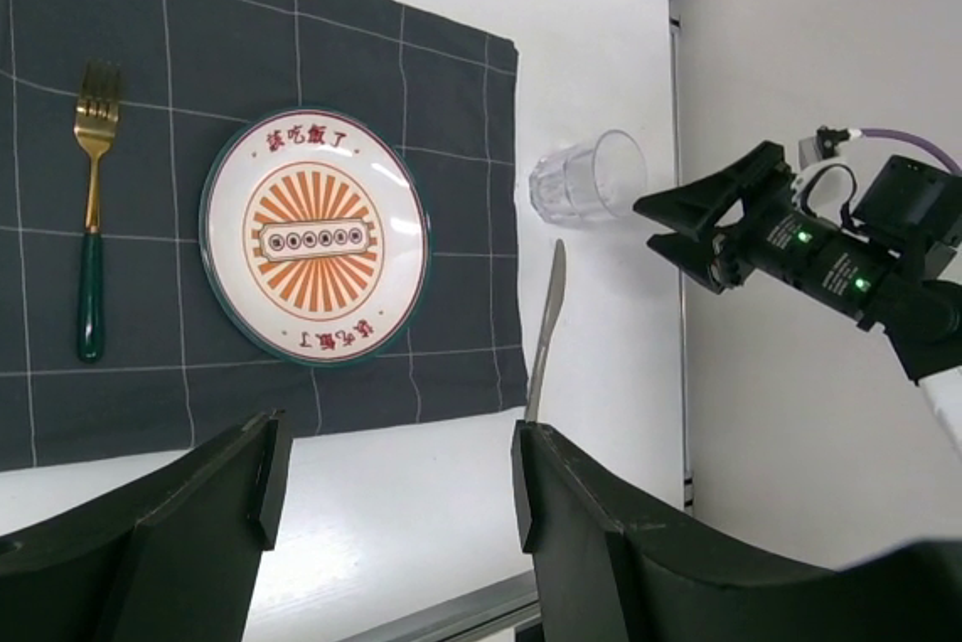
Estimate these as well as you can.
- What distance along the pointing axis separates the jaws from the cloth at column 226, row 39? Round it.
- 40 centimeters
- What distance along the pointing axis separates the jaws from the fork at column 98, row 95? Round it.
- 32 centimeters
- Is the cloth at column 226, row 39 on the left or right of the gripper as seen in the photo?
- left
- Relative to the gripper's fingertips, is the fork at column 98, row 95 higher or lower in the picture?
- higher
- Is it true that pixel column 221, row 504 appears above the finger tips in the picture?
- no
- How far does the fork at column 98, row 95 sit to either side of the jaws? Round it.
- 21 centimeters to the left
